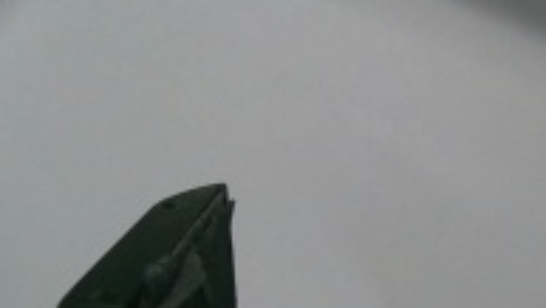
What is the depth value of the surface at [80, 26]? Report lengths in centimetres.
Answer:
33.8 centimeters
Give the depth of the surface at [468, 49] relative to the camera. Report lengths in centimetres.
Answer:
23.8 centimeters
closer one? the surface at [524, 303] / the surface at [52, 196]
Answer:
the surface at [524, 303]
how far away is the surface at [437, 69] from the camera in this shot
Report lengths in centimetres.
Answer:
23.9 centimeters
Need depth of the surface at [188, 176] from the camera. Report lengths in centimetres.
Answer:
25.6 centimeters
In this picture, how far from the camera is the surface at [86, 250]? Report lengths in centimetres.
Answer:
25.4 centimeters
Could you work out the distance between the surface at [80, 26] and the surface at [52, 196]? Report lengths in centimetres.
Answer:
10.3 centimeters
